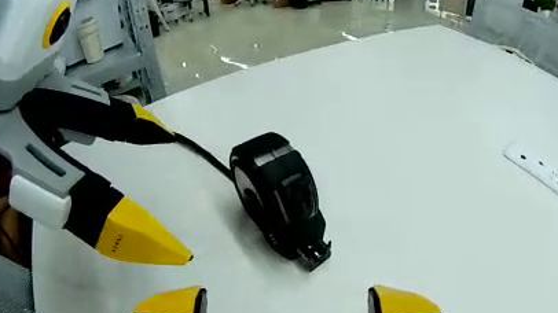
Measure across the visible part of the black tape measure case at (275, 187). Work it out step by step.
Physical size ≈ 11.5 cm
Edge pixels: (251, 138), (315, 266)
Apparent size = √((315 - 251)² + (266 - 138)²) = 143 px
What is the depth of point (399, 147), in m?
0.35
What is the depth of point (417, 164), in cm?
32.4
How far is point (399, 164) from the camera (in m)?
0.33
